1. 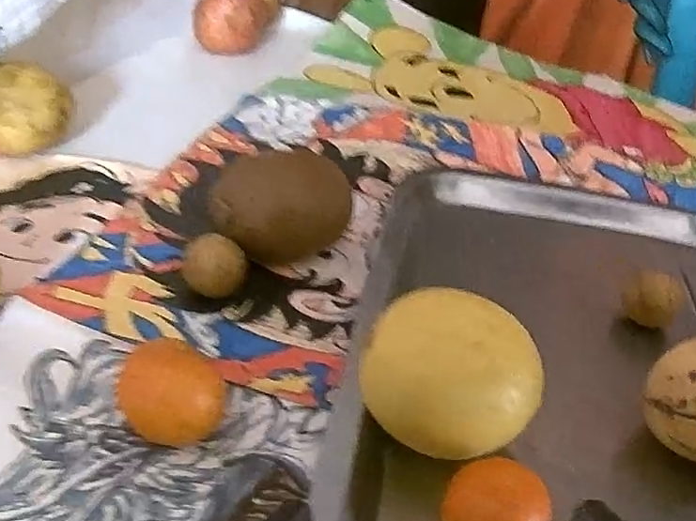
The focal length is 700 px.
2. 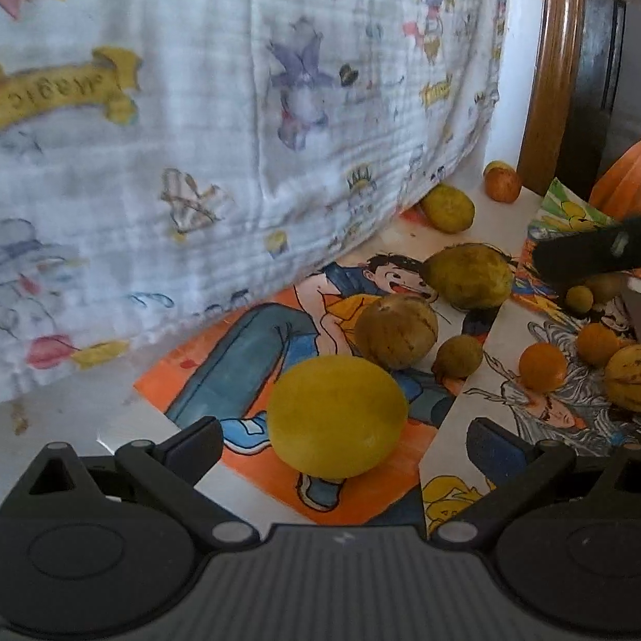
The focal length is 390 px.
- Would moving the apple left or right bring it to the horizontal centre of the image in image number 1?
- Right
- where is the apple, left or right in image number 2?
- Right
